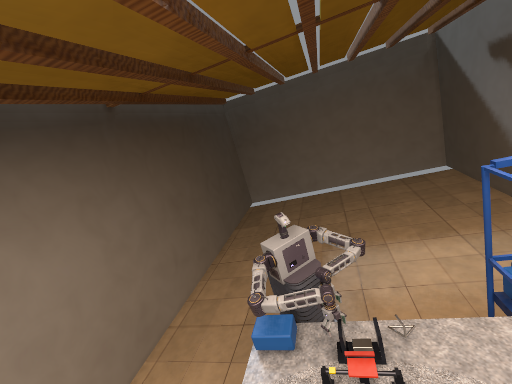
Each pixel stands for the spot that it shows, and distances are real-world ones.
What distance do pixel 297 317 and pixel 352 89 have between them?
533.9 centimetres

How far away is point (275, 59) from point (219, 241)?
3.320m

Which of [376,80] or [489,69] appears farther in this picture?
[376,80]

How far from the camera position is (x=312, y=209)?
5.458 m

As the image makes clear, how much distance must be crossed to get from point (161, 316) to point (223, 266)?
1320 mm

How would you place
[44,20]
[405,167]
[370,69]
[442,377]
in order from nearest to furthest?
[44,20] → [442,377] → [370,69] → [405,167]

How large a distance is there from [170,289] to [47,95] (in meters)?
2.556

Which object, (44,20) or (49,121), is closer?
(44,20)

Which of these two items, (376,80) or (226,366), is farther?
(376,80)

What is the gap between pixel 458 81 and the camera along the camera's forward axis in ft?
14.766

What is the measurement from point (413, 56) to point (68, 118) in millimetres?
6192

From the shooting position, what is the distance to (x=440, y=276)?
2.694 metres

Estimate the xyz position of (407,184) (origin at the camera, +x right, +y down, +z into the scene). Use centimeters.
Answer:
(324.2, -16.1, 527.9)

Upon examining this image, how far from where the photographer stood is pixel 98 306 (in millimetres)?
2373

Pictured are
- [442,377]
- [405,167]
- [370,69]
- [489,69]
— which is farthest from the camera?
[405,167]

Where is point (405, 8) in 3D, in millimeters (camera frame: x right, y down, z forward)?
(1528, -1875, 2521)

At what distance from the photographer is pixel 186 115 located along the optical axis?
4615 mm

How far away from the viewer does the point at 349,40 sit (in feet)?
10.549

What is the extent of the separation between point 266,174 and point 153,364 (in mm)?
4922

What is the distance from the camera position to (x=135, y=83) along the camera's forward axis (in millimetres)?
2325

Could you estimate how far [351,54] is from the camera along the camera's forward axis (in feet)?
13.181

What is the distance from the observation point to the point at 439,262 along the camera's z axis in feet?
9.490

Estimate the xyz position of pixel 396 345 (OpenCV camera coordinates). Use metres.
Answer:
(0.773, 0.844, 1.356)
